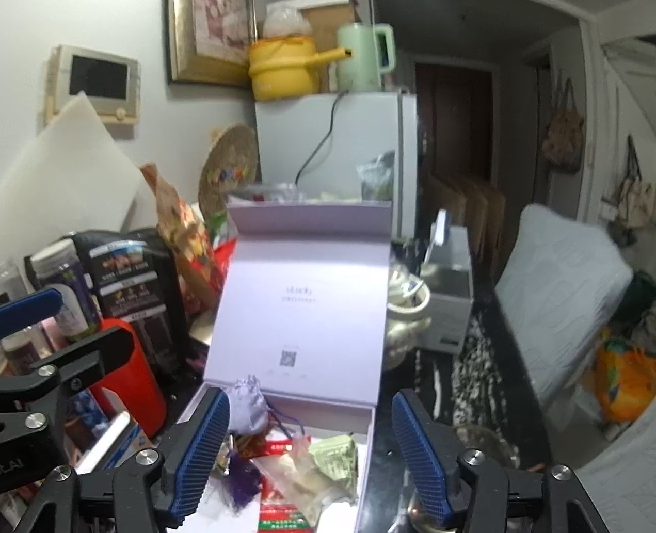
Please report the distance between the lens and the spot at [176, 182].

Roughly 726 millimeters.

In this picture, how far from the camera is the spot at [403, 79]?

Looks like 3063 millimeters.

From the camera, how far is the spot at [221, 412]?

I'd say 101 millimeters.

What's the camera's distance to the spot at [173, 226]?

That's 371 millimeters.

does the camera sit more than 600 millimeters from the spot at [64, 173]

no

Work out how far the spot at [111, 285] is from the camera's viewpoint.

359 millimeters.

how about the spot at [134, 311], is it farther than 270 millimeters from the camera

yes

